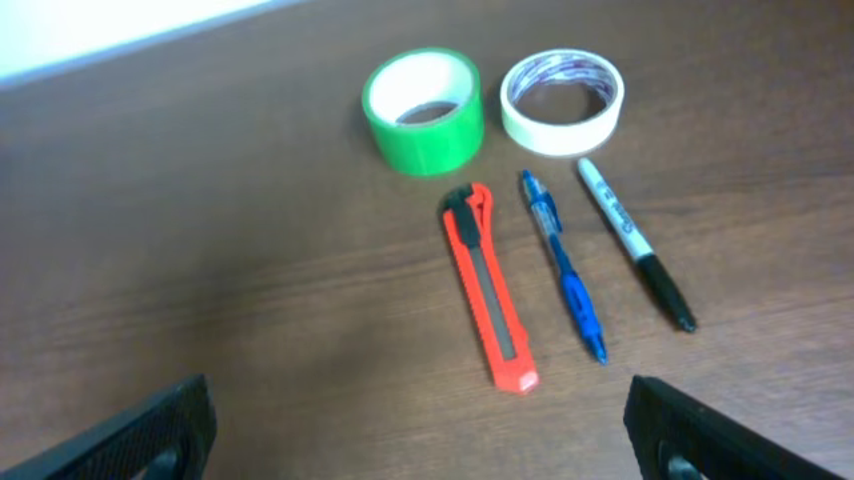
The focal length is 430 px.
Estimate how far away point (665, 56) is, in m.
0.360
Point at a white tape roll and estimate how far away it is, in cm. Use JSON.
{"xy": [565, 66], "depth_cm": 35.6}
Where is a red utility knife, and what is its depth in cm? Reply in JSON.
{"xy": [467, 215], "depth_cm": 30.2}
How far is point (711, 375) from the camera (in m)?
0.234
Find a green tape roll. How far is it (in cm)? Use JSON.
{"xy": [424, 80], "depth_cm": 35.9}
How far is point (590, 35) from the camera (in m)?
0.392
